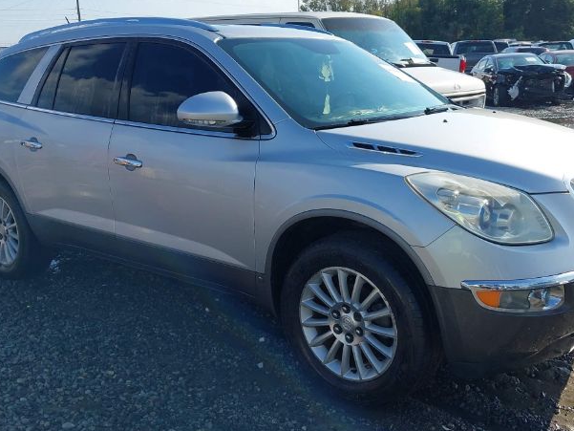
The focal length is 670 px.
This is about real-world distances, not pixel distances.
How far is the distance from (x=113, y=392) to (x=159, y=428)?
480 mm

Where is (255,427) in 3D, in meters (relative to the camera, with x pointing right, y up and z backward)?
(-0.15, -1.02, -3.23)

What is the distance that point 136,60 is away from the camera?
4302 mm

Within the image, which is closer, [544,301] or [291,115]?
[544,301]

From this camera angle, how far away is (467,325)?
2.92 m

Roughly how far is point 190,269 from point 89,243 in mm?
983

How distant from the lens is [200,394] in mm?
3527

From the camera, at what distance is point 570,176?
3.13 m

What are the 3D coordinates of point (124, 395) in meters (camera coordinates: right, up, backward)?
(-0.86, -0.95, -3.53)

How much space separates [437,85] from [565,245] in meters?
6.47

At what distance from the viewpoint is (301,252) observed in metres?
3.52

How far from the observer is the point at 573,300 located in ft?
9.58

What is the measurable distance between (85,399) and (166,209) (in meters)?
1.16

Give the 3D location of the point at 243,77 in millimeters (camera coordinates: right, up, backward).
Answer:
(-248, 777, -3803)

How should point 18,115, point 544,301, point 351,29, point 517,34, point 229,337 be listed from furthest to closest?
1. point 517,34
2. point 351,29
3. point 18,115
4. point 229,337
5. point 544,301

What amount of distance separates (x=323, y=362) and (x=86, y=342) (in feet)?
5.24

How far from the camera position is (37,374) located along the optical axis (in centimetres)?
378

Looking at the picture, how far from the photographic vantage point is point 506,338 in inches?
114

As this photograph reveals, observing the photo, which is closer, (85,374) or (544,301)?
(544,301)

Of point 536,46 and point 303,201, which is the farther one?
point 536,46

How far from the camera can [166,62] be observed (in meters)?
4.18

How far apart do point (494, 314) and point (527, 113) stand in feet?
50.5

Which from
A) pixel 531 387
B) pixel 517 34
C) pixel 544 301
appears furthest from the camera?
pixel 517 34
